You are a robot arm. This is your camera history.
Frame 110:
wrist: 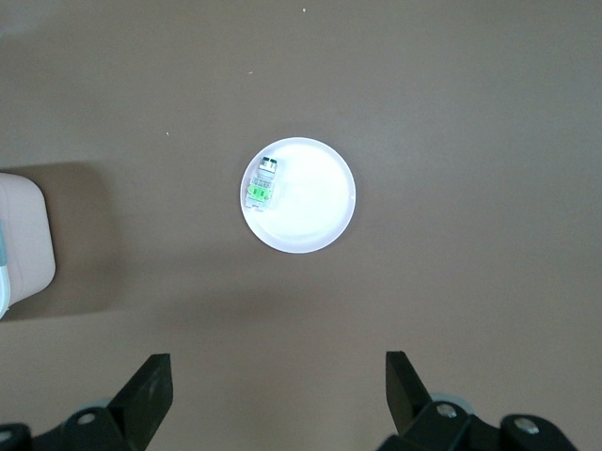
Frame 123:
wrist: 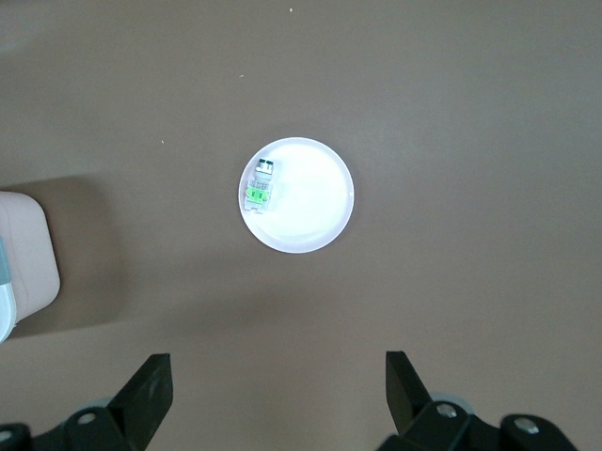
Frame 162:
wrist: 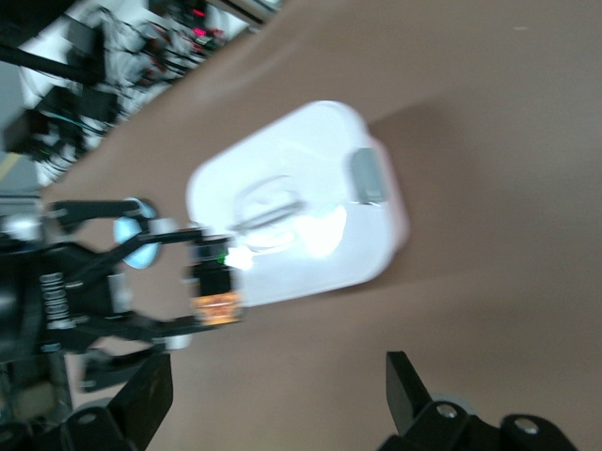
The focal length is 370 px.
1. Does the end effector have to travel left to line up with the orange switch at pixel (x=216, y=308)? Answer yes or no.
yes
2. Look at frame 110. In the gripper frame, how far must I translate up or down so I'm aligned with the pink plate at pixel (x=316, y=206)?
up 1.7 in
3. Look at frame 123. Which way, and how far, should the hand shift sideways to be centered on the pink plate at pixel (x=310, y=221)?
right 1.1 in
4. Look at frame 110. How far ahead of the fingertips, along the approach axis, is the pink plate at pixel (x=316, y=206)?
17.1 in
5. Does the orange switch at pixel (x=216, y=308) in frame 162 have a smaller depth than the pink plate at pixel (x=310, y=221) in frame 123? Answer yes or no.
yes
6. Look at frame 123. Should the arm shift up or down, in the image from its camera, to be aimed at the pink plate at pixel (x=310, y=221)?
up
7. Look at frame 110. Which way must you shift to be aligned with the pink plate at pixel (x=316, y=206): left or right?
right
